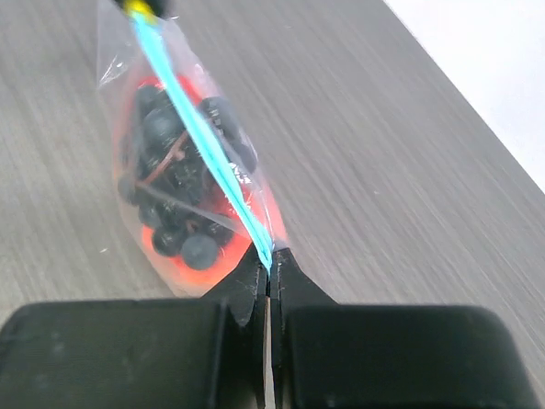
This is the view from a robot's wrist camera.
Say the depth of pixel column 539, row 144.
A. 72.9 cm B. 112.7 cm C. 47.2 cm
C. 47.2 cm
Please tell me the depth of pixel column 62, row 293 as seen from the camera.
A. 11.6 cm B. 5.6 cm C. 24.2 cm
C. 24.2 cm
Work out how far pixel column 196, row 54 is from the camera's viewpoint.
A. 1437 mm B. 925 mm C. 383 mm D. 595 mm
C. 383 mm
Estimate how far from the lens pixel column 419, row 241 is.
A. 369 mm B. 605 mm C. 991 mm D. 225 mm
A. 369 mm
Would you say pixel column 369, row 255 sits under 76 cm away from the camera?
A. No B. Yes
B. Yes
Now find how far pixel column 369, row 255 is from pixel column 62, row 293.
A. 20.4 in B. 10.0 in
B. 10.0 in
